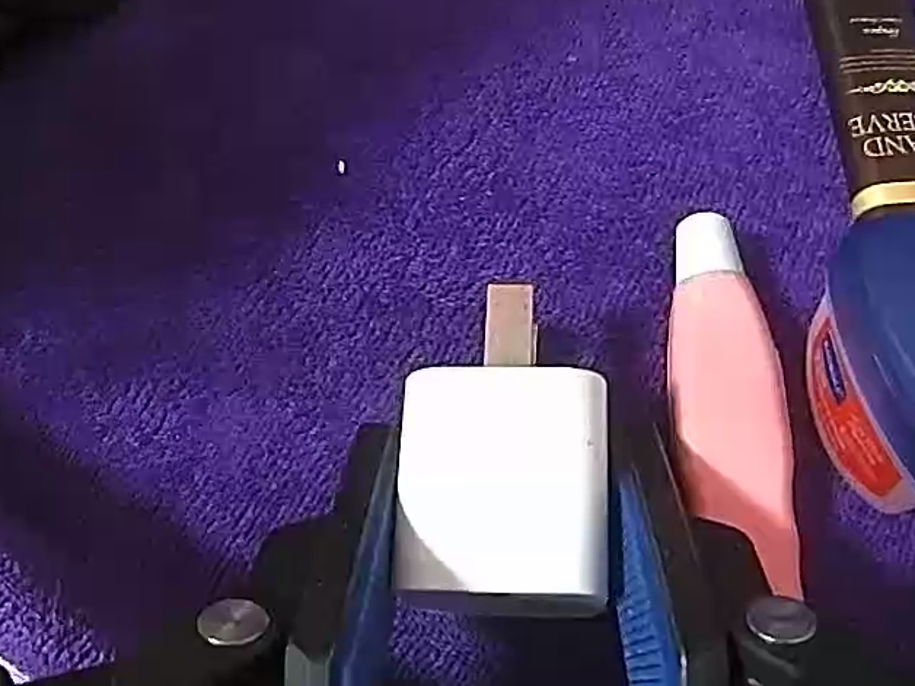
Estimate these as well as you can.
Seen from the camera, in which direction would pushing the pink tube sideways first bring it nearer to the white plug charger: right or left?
Left
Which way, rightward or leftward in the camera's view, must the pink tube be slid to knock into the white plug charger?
Leftward
